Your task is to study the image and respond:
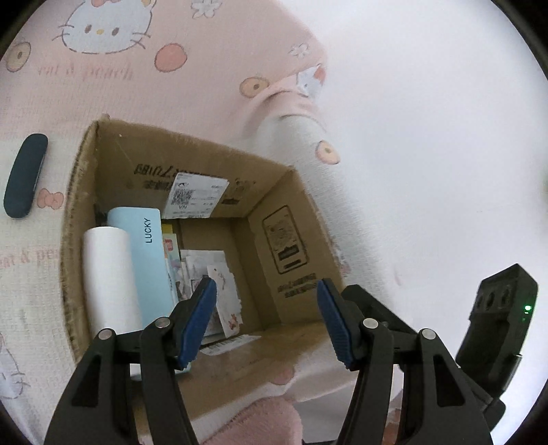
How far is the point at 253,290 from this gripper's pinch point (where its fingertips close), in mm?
259

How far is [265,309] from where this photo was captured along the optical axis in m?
0.35

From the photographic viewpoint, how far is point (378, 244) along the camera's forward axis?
331 mm

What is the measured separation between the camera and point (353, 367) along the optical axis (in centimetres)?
6.1

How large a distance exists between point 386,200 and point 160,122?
1.699 ft

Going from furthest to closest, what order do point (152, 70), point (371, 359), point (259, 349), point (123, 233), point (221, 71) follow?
point (221, 71) > point (152, 70) > point (259, 349) > point (123, 233) > point (371, 359)

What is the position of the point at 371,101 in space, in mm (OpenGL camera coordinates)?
(243, 311, -402)

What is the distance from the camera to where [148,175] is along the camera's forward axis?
20.4cm

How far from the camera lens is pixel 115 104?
270mm

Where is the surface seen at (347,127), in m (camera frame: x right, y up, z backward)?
(0.184, 0.245, -0.445)

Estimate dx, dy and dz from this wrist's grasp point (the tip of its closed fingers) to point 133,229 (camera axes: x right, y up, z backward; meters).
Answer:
(-0.125, 0.034, -0.030)

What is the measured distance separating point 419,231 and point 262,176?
34.5 centimetres

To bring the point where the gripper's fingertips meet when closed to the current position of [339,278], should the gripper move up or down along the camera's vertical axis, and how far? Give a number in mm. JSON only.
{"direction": "down", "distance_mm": 33}

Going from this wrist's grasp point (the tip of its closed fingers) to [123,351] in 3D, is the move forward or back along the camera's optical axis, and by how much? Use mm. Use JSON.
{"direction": "back", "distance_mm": 72}

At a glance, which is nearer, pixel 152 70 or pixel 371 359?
pixel 371 359

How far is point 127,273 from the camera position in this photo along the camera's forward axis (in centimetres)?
12.0

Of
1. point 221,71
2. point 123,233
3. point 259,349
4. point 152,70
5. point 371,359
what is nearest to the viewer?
point 371,359

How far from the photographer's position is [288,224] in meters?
0.33

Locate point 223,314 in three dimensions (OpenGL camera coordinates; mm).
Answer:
(-78, -138, -313)

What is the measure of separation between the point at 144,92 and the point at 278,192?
341 mm

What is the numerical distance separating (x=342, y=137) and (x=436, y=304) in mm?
446

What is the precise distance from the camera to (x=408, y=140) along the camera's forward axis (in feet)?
1.20

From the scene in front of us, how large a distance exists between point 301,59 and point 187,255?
52.1cm

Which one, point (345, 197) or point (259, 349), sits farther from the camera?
point (345, 197)

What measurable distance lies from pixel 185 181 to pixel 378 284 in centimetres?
32.3

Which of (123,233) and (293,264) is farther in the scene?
(293,264)

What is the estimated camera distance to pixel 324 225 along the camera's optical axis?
0.29 metres
